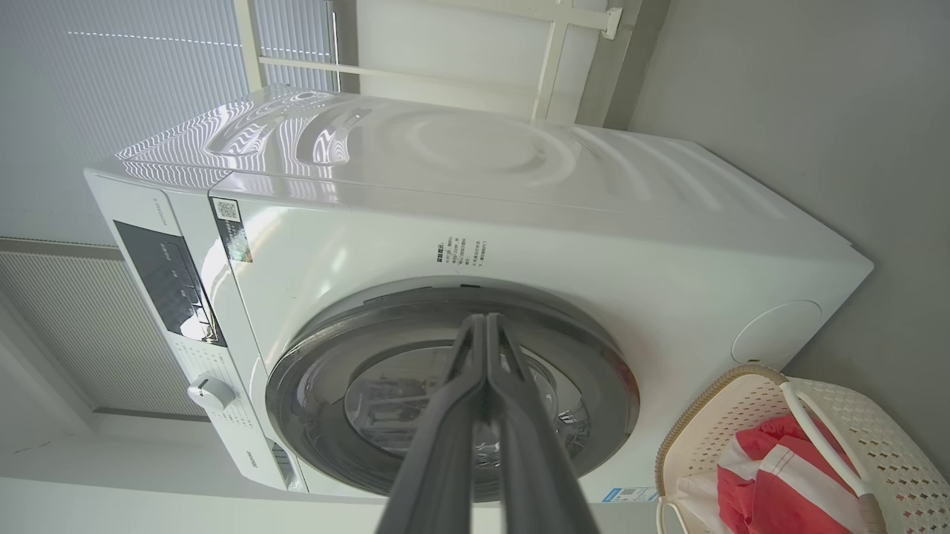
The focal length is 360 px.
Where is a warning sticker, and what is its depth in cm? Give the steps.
Position in the image: (460, 251)
Opposite edges: (436, 248), (486, 255)
Span in pixels = sqrt((486 - 436)^2 + (255 - 248)^2) = 50 px
True span ≈ 5.1 cm
Depth = focal length * true span / span in pixels = 360 * 5.1 / 50 = 36.7 cm
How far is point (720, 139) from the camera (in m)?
0.703
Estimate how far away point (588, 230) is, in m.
0.364
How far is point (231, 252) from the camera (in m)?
0.376
